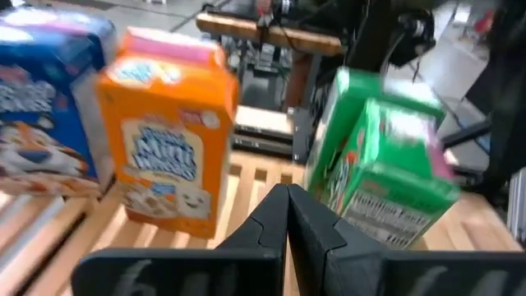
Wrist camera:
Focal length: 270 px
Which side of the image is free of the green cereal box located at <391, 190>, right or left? left
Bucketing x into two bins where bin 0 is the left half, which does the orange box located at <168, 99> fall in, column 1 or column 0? column 0
